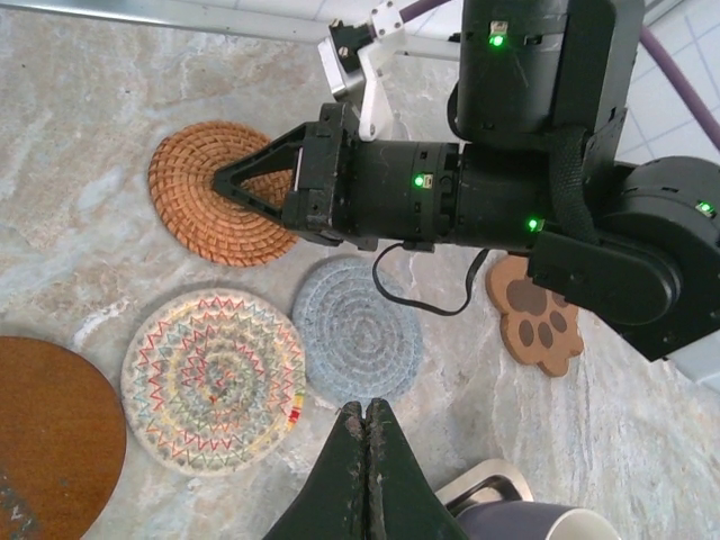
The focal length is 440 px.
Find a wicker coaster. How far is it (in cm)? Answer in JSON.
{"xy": [228, 235], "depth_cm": 28.7}
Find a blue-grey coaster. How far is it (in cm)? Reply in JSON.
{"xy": [361, 338], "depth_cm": 31.2}
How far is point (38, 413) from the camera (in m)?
0.206
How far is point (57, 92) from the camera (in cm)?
26.6
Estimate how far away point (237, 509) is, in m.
0.246
